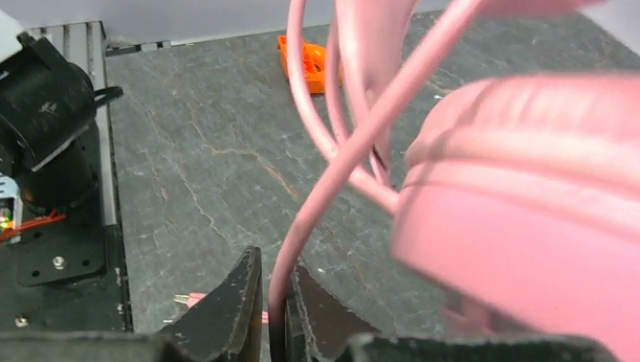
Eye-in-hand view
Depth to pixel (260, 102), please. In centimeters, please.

53.3

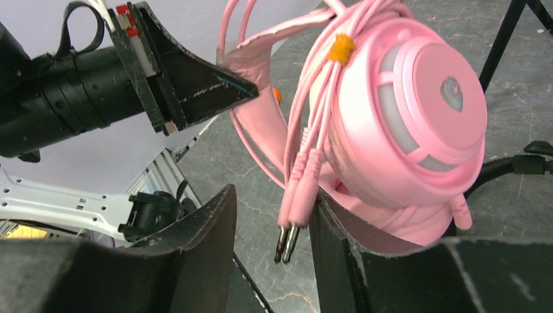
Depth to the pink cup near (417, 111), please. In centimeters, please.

11.9

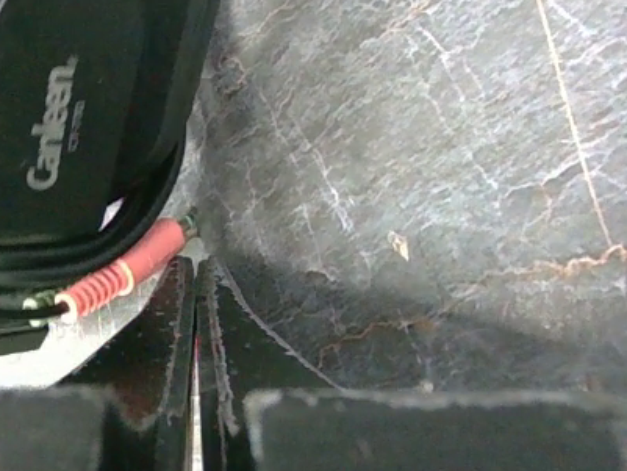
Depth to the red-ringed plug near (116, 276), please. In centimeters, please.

13.2

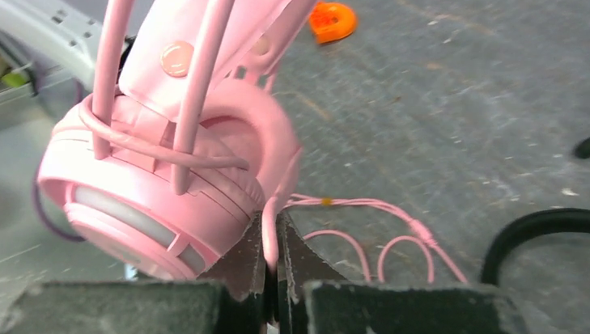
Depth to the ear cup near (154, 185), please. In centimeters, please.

12.4

